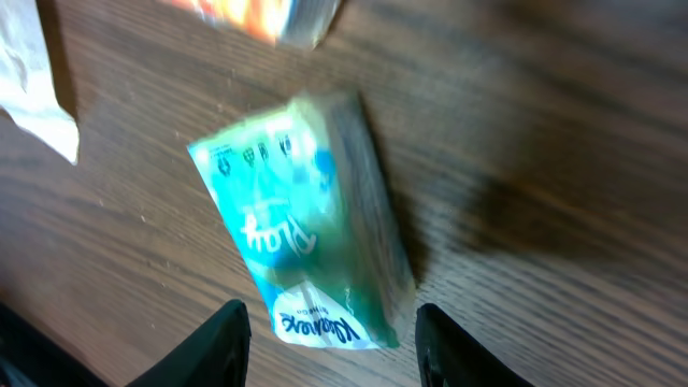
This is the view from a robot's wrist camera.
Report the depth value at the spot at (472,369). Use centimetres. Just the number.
6.1
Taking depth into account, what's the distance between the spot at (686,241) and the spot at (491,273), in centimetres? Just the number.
4.6
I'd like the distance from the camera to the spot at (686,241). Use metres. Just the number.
0.083
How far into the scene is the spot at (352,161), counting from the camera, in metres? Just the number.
0.094
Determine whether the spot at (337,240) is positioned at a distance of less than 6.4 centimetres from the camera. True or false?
false
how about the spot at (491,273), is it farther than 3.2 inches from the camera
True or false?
true
